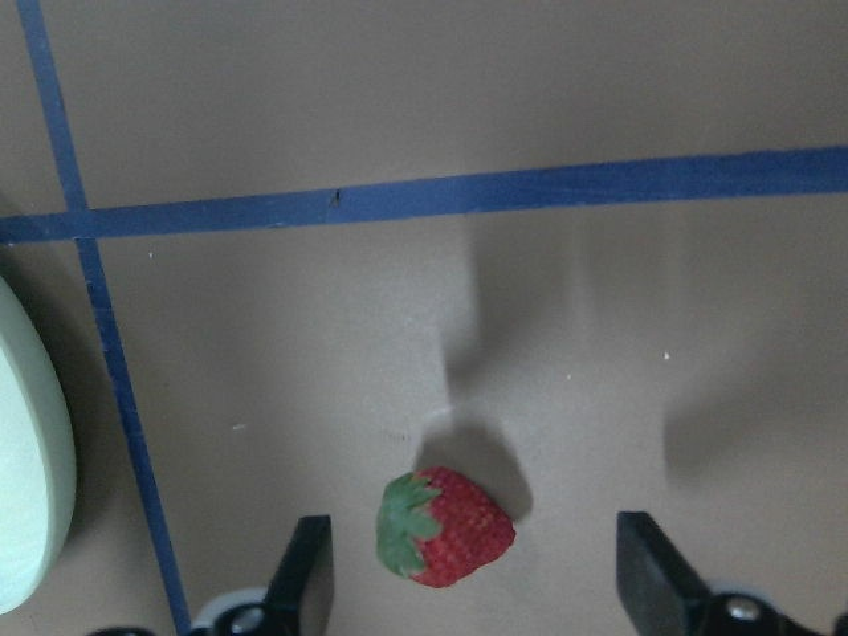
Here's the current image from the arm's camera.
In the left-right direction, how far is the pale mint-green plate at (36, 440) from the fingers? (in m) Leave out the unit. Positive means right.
-0.145
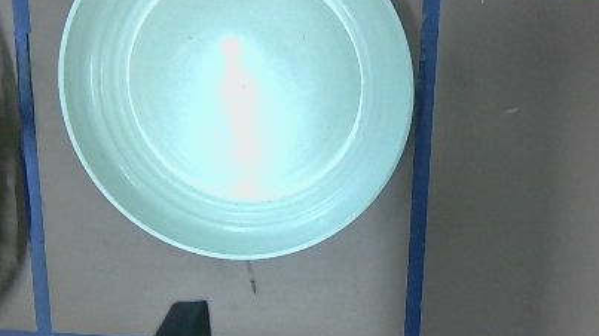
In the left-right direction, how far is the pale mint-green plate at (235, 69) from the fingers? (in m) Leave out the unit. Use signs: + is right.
-0.094
